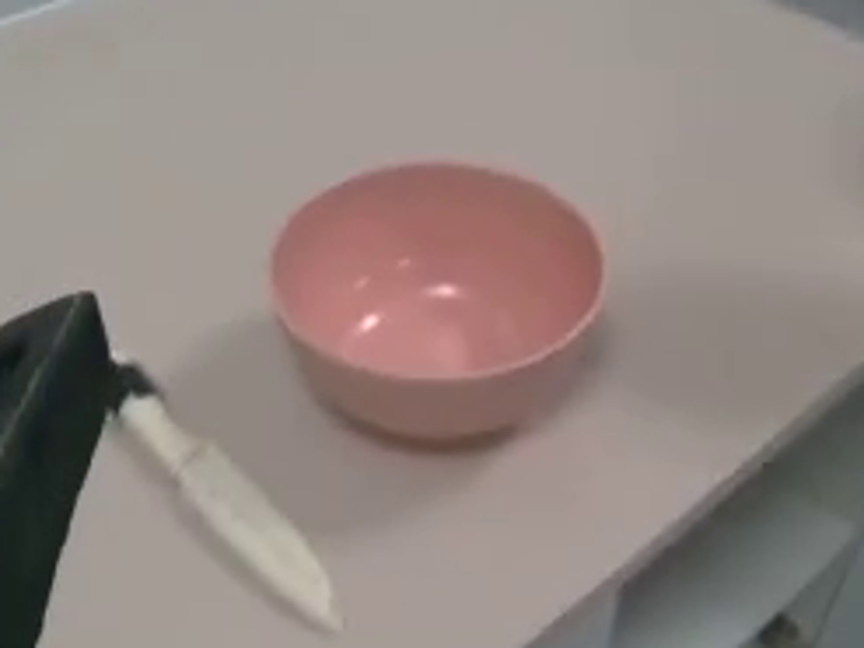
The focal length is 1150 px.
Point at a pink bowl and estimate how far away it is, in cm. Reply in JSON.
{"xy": [435, 271], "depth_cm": 56.1}
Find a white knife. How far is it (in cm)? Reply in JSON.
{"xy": [232, 506], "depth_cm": 47.6}
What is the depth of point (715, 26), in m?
0.82
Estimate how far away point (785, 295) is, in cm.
59.1
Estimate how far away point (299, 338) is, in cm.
46.3
